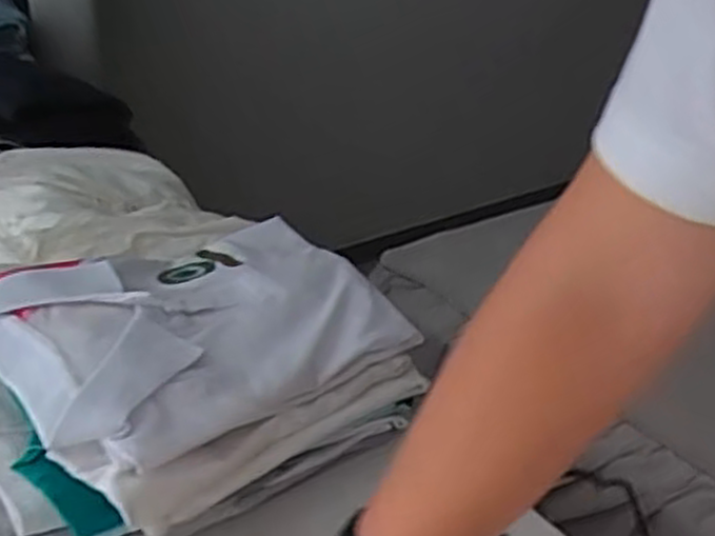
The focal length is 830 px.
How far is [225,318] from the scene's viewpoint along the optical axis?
0.654m

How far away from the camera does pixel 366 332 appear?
67.5 cm

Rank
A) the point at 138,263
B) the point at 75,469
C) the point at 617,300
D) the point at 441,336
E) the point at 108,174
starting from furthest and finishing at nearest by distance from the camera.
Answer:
the point at 441,336 > the point at 108,174 > the point at 138,263 > the point at 75,469 > the point at 617,300

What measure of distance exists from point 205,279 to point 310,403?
149mm

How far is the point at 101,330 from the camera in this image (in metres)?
0.609

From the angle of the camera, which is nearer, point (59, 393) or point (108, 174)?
point (59, 393)

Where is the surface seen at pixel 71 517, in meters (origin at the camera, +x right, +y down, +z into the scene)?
(-0.175, 0.153, 0.530)

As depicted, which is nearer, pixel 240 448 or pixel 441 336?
pixel 240 448

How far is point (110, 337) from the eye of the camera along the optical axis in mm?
598

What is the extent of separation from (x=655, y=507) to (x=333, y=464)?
0.492 meters

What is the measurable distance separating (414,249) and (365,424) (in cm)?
76.4

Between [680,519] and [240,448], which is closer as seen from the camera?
[240,448]

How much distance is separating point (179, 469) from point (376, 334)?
197mm

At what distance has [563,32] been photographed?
84.0 cm

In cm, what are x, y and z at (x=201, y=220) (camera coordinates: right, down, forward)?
(-15.8, -4.9, 86.3)

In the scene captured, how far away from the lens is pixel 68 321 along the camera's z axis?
617 millimetres

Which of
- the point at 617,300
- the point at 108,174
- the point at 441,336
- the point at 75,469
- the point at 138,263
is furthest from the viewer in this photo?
the point at 441,336

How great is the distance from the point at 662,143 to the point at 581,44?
2.069ft

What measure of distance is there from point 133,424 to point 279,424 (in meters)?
0.113

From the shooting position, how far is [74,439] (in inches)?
20.73

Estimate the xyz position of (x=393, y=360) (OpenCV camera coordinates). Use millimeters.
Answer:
(30, 76, 680)

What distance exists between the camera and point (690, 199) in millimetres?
294

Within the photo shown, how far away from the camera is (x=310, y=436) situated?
627 millimetres
